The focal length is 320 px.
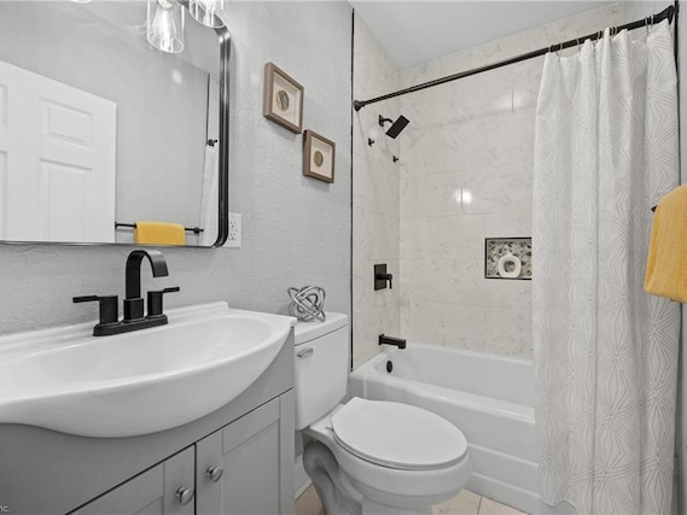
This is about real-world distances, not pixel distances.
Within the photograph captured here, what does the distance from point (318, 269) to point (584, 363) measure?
115 centimetres

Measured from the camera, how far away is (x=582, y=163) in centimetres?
118

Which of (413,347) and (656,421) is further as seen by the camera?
(413,347)

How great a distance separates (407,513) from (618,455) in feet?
2.48

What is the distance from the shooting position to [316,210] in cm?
160

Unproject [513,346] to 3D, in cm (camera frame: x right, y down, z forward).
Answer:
(109, 57, 201)

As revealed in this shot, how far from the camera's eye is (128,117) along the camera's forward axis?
93 centimetres

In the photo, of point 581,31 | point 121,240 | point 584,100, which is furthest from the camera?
point 581,31

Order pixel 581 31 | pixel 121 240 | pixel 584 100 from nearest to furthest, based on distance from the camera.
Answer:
1. pixel 121 240
2. pixel 584 100
3. pixel 581 31

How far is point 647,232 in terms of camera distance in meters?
1.10

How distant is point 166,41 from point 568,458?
2028mm

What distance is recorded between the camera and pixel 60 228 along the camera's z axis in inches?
30.8

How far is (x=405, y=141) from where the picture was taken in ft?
8.00

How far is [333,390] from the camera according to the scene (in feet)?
4.05

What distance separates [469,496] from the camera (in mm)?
1460

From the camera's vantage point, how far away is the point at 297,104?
143 cm

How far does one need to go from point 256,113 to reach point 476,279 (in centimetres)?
168

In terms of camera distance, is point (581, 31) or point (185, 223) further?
point (581, 31)

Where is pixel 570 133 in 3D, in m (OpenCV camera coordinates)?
(0.91, -0.50, 1.26)

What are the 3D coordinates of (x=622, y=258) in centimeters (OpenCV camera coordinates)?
(96, 0, 107)

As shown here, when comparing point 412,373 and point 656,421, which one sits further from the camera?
point 412,373

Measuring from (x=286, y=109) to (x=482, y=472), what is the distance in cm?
184

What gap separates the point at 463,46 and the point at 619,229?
1.75 meters
